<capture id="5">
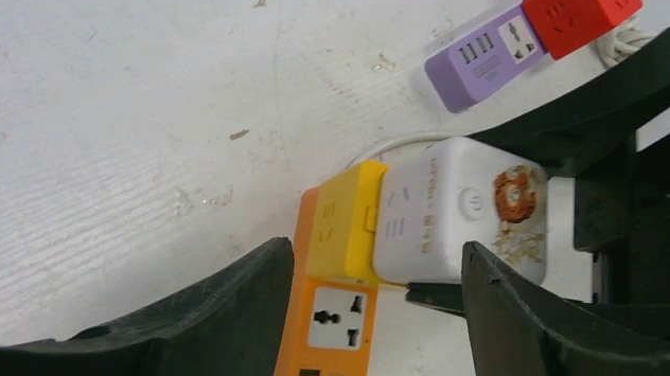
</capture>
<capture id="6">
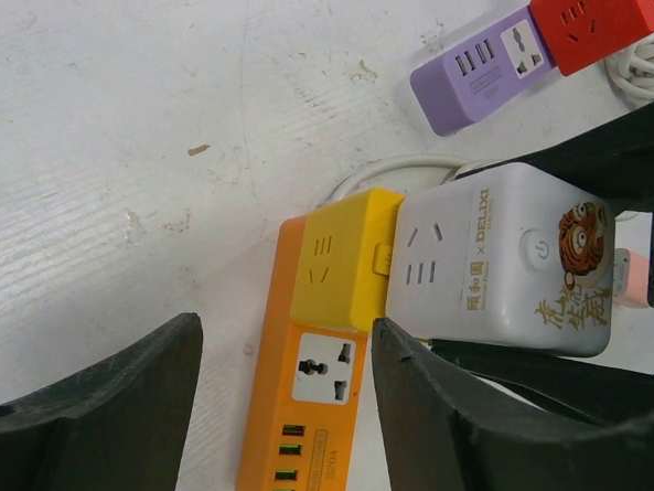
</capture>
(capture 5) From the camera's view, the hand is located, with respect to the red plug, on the left.
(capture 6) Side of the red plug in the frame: right.
